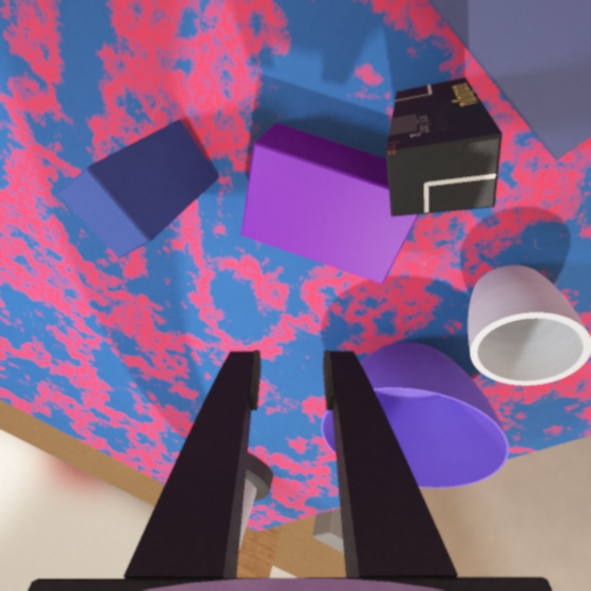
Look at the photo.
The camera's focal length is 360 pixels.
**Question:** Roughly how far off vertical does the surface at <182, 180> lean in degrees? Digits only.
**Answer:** 0

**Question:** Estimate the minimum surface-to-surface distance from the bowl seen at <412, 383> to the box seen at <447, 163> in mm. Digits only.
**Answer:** 106

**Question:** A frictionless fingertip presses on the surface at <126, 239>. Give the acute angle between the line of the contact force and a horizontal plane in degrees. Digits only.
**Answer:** 90

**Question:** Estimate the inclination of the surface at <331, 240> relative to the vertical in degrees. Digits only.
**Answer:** 90

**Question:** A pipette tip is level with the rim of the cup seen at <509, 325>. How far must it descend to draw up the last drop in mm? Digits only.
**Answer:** 39

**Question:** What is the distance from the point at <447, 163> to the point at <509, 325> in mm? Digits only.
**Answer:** 143

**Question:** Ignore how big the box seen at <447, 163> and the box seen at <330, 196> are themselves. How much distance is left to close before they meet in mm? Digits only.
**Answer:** 10

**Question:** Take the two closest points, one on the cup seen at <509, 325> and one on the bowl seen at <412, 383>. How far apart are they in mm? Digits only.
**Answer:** 14

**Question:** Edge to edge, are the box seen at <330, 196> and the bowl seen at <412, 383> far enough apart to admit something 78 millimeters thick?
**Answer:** No.

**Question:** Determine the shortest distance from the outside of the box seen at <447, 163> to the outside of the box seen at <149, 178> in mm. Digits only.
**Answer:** 93

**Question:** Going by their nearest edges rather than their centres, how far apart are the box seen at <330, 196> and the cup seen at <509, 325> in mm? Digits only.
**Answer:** 46

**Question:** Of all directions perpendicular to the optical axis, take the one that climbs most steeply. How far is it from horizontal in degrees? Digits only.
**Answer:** 42

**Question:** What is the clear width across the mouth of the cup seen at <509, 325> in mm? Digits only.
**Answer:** 40

